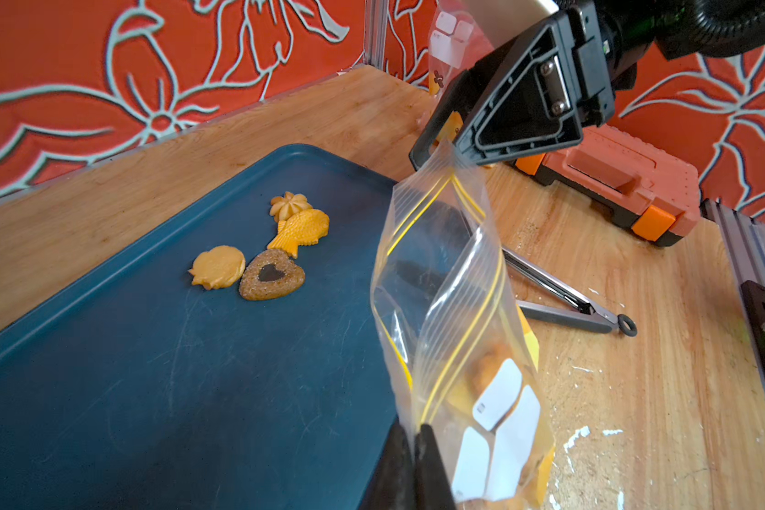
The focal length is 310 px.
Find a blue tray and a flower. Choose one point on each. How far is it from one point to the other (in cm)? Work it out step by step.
Blue tray: pixel (113, 380), depth ≈ 20.6 cm
Flower: pixel (291, 206), depth ≈ 32.3 cm
Difference in the image plane ≈ 14.9 cm
Depth difference = 32.3 - 20.6 = 11.7 cm
Distance = √(difference in the image plane² + depth difference²) = √(14.9² + 11.7²) = 18.9 cm
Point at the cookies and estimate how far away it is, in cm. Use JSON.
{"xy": [272, 253], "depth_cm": 28.2}
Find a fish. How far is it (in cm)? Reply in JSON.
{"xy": [301, 232], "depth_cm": 30.1}
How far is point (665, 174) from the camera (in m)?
0.451
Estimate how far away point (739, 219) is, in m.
0.542
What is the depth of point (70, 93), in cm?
31.5
